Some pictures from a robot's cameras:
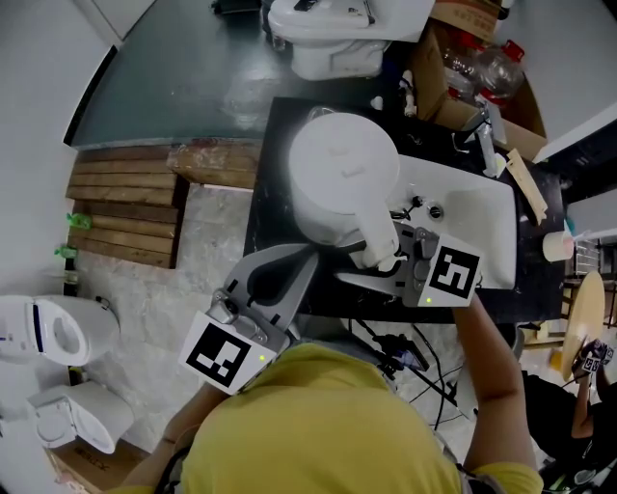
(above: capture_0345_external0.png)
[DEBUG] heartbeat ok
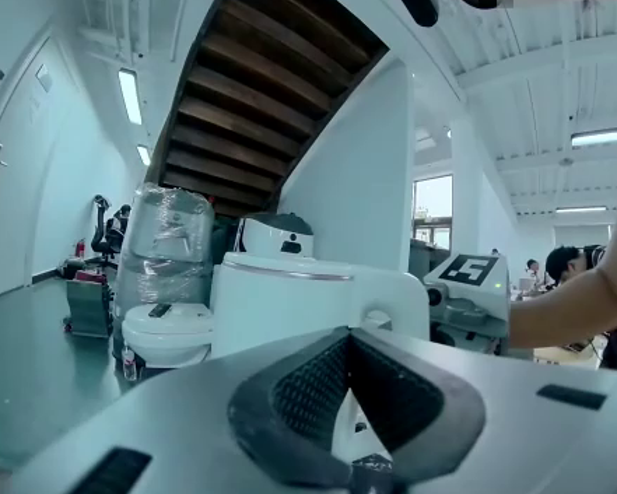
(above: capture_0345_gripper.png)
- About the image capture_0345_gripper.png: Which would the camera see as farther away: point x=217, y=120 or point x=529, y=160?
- point x=529, y=160
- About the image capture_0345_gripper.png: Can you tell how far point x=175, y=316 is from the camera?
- 0.89 meters
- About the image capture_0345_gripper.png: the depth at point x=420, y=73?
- 1.19 meters
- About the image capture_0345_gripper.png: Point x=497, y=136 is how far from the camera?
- 1.84 meters
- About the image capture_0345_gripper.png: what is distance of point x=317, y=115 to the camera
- 1.74 meters
